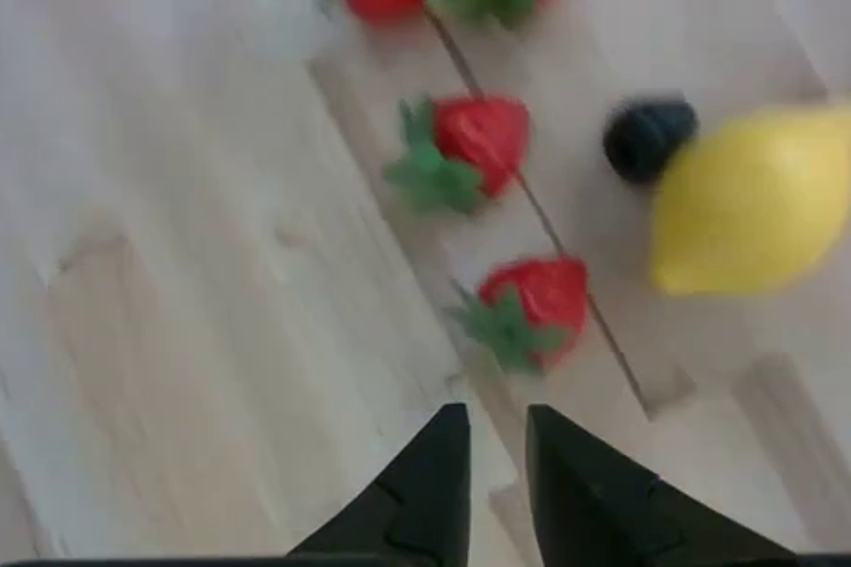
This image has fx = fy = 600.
the move, not forward, that aims the claw at the dark berry? A rough figure will do.
=> Right by 2 inches / up by 2 inches.
my fingertips and the lemon, less than 2 inches apart?
=> No.
What advance is still needed to bring the fingertips level with the dark berry? A rough figure will do.
=> About 3 inches.
